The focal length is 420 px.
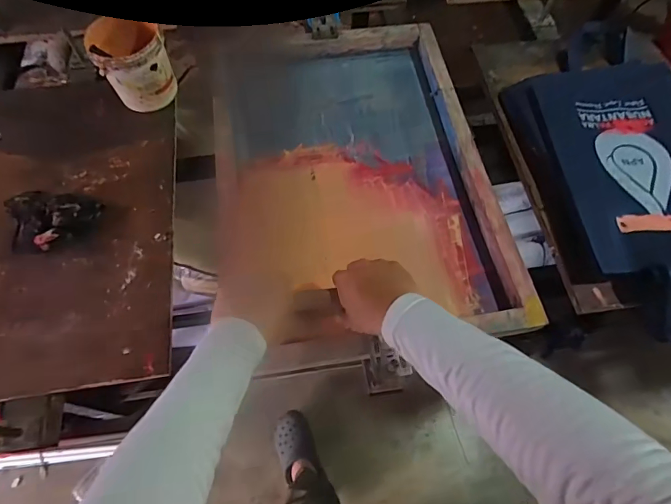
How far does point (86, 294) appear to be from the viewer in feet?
2.104

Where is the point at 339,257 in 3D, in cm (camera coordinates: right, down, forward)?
(0.7, 0.9, 68.0)

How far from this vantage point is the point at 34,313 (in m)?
0.630

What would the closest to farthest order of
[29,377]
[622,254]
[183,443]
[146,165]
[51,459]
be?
[183,443], [29,377], [622,254], [146,165], [51,459]

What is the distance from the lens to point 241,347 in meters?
0.453

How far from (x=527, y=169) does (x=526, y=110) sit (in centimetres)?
11.3

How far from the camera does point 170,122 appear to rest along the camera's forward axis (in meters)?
0.812

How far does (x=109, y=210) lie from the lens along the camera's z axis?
69.7 cm

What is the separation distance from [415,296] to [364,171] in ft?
1.113

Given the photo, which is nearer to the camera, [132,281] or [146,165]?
[132,281]

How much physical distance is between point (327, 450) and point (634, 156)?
118.8 cm

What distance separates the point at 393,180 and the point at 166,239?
397 mm

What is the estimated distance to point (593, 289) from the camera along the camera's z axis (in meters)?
0.634

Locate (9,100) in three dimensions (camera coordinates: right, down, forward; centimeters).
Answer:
(-71.7, -33.4, 91.8)

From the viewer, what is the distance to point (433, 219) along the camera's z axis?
70.2 centimetres

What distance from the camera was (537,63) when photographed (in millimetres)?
845

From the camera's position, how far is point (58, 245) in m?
0.673

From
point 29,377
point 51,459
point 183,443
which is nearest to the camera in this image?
point 183,443

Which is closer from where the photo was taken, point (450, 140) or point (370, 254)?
point (370, 254)

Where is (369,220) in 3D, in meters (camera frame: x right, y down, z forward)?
(0.057, -0.054, 0.706)

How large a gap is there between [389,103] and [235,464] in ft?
3.873

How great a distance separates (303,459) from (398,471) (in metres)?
0.325

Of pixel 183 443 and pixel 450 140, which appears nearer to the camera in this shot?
pixel 183 443
